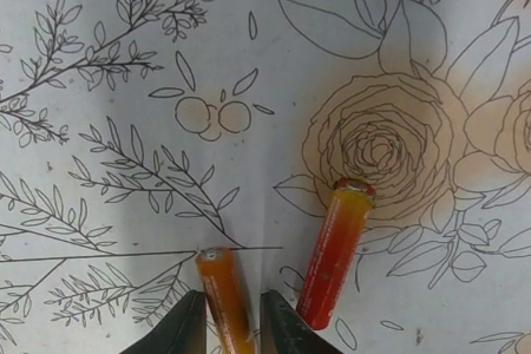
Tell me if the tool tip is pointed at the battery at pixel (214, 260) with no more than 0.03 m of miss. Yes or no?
Yes.

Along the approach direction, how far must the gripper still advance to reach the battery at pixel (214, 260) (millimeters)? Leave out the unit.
6

